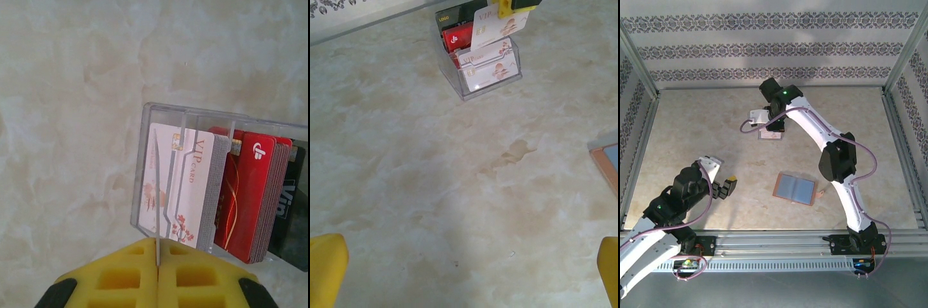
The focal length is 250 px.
gripper axis vs the box at column 480, row 71: inside 4cm?
[1] Yes [2] No
-> [1]
pointing at the held card at column 499, row 27: required horizontal and vertical move
[1] left: 3.1cm; up: 7.9cm [2] right: 3.1cm; down: 7.9cm [3] right: 3.1cm; up: 7.9cm [4] left: 3.1cm; down: 7.9cm
-> [3]
How far should the end effector advance along its axis to be level with the held card at column 499, row 27?
[1] 16.9cm [2] 26.5cm [3] 41.3cm [4] 10.9cm
-> [2]
